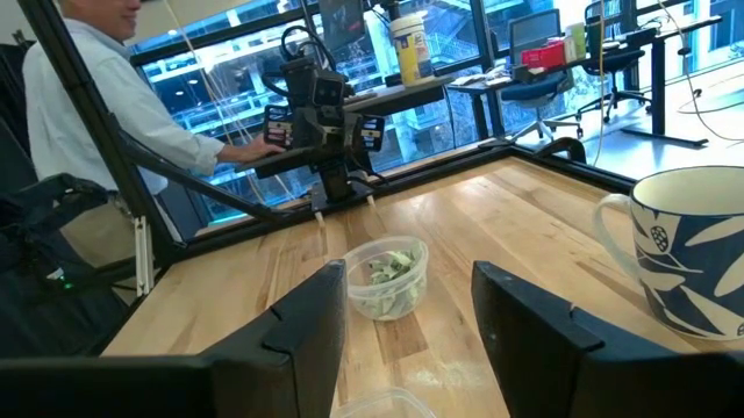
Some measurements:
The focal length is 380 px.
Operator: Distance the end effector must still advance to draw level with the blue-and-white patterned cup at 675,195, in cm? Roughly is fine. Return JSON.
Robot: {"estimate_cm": 17}
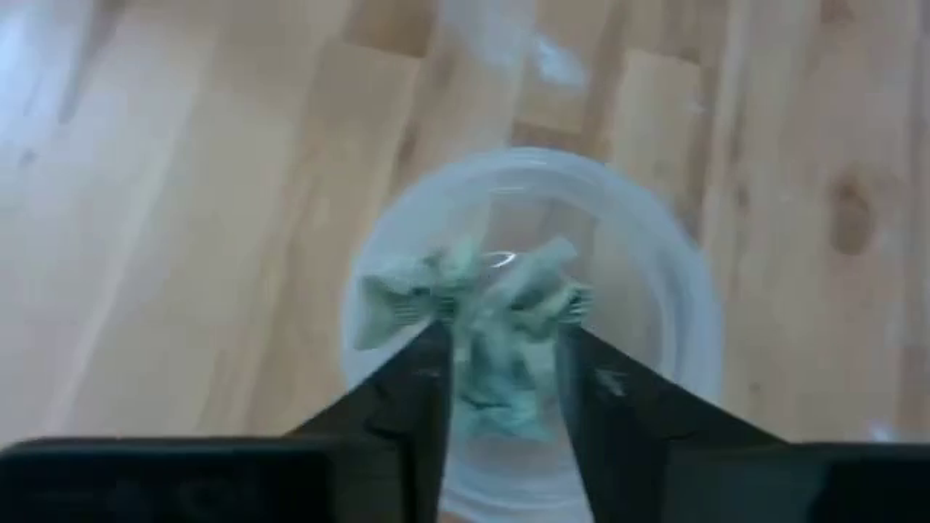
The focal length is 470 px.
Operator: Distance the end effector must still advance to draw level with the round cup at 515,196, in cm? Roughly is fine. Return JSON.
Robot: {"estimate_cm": 10}
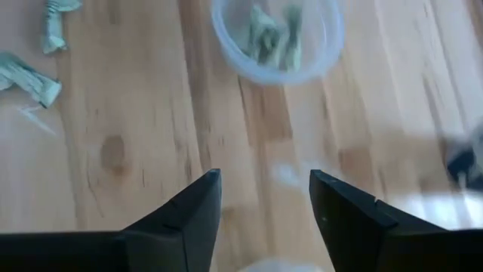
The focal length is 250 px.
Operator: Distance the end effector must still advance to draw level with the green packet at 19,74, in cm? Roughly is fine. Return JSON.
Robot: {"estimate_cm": 8}
